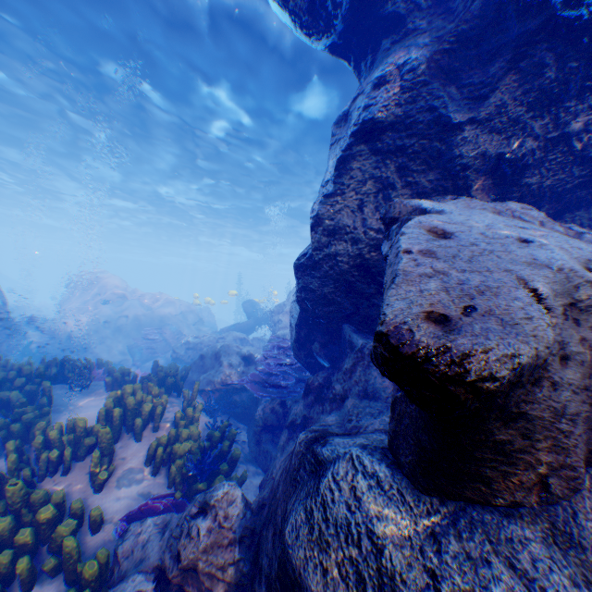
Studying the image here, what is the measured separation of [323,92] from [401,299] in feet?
43.5

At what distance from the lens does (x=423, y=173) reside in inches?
151

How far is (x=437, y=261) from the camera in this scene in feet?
5.15

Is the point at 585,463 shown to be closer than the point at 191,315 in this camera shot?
Yes

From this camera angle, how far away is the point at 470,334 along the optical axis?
1.13 meters

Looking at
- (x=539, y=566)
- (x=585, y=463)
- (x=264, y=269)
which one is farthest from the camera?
(x=264, y=269)

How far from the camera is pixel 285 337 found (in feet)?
35.3

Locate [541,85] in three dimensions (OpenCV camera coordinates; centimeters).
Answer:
(259, -222, 312)

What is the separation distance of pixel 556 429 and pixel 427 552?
920 mm

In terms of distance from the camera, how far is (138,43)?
10.3 meters

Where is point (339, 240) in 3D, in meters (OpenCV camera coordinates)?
(0.63, -0.81, 4.36)

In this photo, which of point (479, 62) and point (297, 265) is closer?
point (479, 62)

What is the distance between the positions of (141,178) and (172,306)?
10.6 meters

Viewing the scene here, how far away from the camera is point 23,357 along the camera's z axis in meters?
13.0

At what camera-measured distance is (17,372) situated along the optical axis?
6.15m

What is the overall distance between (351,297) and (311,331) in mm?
1399

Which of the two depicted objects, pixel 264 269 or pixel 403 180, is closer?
pixel 403 180

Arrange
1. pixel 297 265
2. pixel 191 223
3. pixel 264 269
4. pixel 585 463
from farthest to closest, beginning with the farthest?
1. pixel 264 269
2. pixel 191 223
3. pixel 297 265
4. pixel 585 463

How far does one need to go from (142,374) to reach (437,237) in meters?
11.4

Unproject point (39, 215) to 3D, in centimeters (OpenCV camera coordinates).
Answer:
(-3217, -1003, 3709)

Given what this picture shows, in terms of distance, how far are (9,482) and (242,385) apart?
475cm

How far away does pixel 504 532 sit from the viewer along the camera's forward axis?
1.52 m

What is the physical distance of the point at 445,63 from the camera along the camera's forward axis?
346cm
